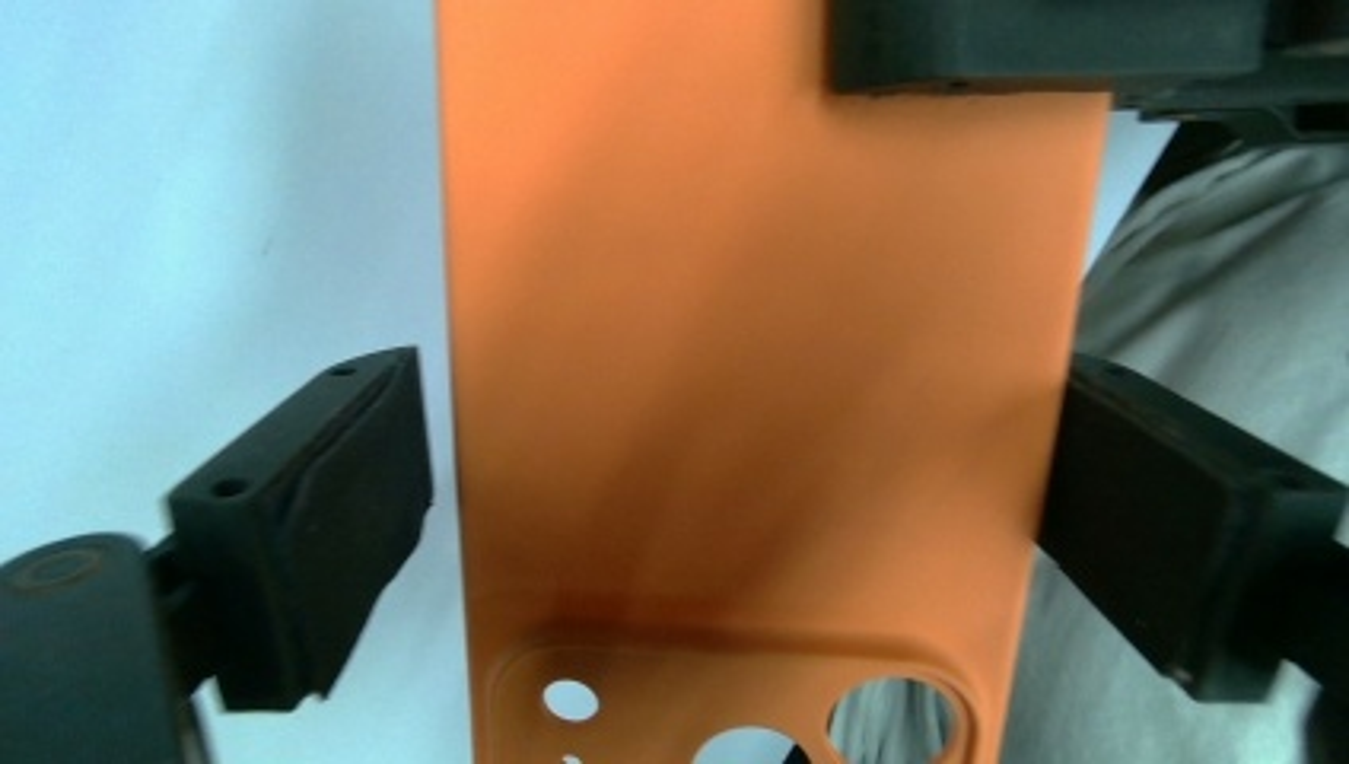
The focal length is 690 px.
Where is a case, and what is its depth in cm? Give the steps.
Pixel: (765, 367)
Edge pixels: (456, 382), (1061, 382)
Size in pixels = 1061 - 456 = 605 px
Actual size ≈ 6.9 cm
Distance from the camera = focal length · actual size / size in pixels = 690 · 6.9 / 605 = 7.9 cm
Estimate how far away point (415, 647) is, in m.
0.173
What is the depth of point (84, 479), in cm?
13.9
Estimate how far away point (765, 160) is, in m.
0.076
